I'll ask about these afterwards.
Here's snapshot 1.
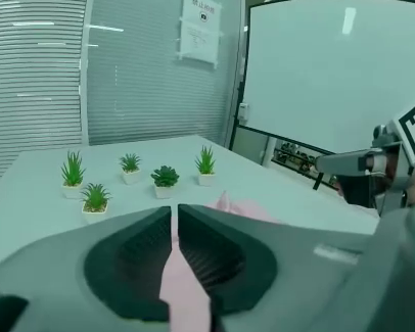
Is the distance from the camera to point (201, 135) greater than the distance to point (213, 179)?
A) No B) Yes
B

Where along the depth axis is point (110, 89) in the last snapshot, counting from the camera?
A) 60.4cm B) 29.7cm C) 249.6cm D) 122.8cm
A

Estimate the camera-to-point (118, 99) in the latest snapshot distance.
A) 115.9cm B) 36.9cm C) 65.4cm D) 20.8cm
C

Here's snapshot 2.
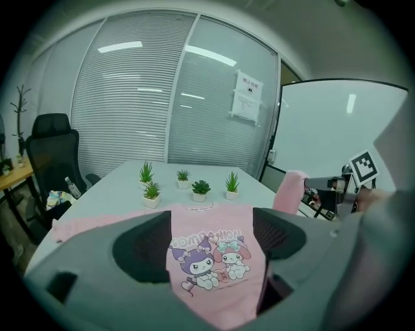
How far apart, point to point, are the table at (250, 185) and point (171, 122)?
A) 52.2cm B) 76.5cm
B

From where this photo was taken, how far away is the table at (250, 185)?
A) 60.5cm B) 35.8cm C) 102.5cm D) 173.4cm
A

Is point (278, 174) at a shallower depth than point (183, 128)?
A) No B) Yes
A

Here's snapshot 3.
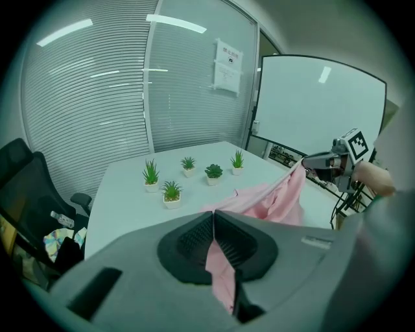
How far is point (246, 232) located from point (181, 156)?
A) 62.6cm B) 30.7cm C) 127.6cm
A

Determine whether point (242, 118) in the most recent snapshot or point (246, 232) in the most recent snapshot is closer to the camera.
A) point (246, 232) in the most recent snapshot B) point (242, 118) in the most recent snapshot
A

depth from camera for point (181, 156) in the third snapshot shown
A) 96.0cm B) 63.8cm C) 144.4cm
B

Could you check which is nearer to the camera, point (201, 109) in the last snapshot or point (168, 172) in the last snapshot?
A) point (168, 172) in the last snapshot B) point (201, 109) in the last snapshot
A

